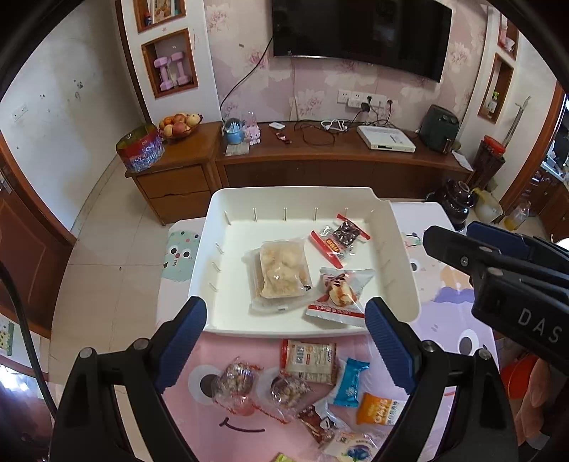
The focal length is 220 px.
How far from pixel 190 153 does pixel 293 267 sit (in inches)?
35.19

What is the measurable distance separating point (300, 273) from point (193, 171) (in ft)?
2.87

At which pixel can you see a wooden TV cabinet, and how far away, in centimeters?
[319,159], 109.1 centimeters

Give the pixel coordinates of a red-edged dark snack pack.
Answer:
(337, 238)

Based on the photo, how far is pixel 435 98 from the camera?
1.01m

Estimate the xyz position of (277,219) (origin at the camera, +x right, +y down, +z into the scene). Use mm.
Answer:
(-11, -43, 433)

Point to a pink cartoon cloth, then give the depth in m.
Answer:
[213,355], 0.300 m

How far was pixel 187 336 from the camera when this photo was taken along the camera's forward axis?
0.284 ft

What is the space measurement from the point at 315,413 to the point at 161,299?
322 millimetres

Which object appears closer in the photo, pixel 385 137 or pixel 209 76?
pixel 209 76

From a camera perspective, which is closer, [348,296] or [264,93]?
[348,296]

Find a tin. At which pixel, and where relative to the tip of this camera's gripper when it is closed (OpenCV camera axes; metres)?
(141,149), offset (-0.654, -0.460, 0.660)

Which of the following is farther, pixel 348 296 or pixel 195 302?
pixel 348 296

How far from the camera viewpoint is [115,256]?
1.18 metres

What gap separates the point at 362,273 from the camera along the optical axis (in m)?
0.31

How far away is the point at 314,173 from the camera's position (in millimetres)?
1178

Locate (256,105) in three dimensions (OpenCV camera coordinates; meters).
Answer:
(-0.163, -0.843, 1.167)

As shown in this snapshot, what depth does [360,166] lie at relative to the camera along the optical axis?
1127 millimetres

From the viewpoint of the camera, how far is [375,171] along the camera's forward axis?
1.16 metres

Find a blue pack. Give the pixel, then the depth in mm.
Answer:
[350, 386], 248 mm

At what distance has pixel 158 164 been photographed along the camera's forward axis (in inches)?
35.18

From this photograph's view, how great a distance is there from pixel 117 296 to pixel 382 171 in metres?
1.77

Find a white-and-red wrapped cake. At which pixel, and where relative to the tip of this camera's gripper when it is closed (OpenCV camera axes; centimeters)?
[340,293], offset (7.9, 3.5, 15.3)
